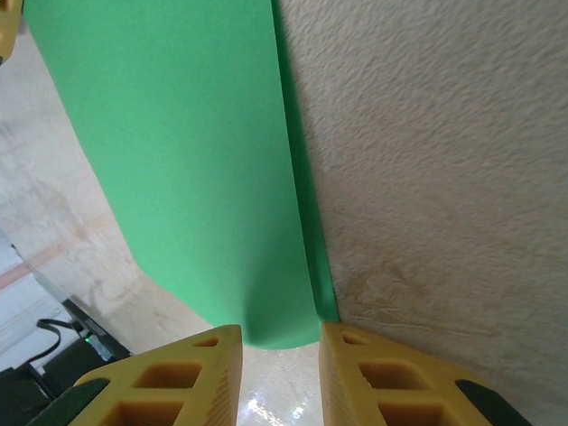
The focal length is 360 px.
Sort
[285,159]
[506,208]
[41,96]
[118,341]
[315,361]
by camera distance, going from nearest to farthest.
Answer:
[506,208], [285,159], [315,361], [41,96], [118,341]

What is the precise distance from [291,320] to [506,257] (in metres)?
0.063

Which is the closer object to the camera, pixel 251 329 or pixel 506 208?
pixel 506 208

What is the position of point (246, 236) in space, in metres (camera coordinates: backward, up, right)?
(-0.094, -0.006, -0.010)

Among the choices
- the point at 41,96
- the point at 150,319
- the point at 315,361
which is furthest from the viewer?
the point at 150,319

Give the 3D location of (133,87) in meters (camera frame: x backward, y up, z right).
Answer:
(-0.093, 0.033, -0.040)

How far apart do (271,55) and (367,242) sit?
0.039 metres

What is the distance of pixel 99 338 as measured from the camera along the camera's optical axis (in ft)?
1.349

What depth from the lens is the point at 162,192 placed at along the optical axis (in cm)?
11.4

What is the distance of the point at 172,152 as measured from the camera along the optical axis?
0.319 feet

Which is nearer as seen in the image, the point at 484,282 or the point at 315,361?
the point at 484,282

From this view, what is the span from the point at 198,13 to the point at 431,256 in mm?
62

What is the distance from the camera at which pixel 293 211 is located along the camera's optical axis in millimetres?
78

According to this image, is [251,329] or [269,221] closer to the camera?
[269,221]

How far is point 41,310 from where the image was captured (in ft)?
2.200

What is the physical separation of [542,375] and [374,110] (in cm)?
5.5

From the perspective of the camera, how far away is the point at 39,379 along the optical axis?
0.387m

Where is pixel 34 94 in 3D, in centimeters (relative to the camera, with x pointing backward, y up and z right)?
(-14.1, 4.8, -10.1)

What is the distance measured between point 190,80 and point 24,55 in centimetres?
9.3

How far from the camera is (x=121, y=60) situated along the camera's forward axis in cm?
8.9

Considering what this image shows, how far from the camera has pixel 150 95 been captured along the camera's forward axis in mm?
90

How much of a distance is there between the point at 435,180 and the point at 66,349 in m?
0.482

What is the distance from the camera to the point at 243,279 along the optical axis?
0.353 ft
